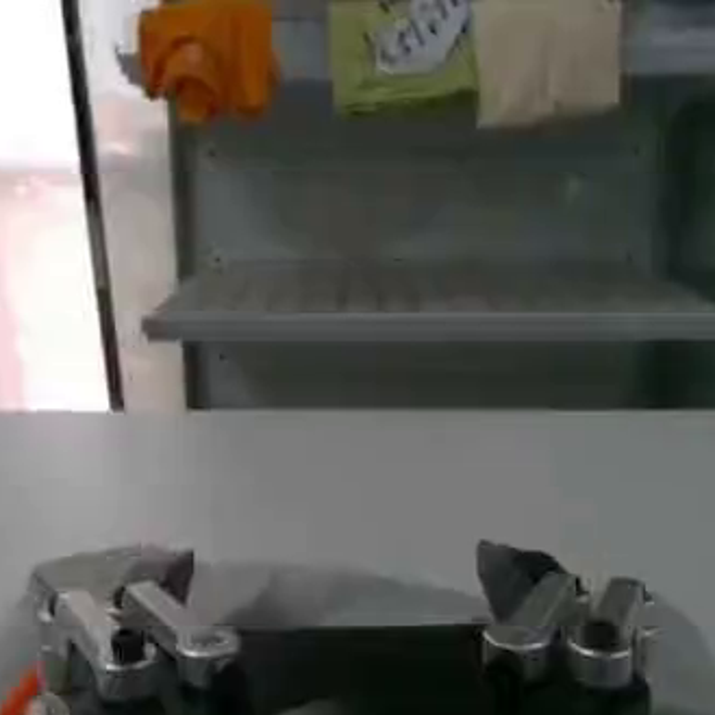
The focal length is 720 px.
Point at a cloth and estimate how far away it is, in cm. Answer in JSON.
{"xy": [544, 40], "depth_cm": 93.3}
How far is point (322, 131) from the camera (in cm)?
133.5
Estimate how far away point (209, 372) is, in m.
1.50
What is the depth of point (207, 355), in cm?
148.6
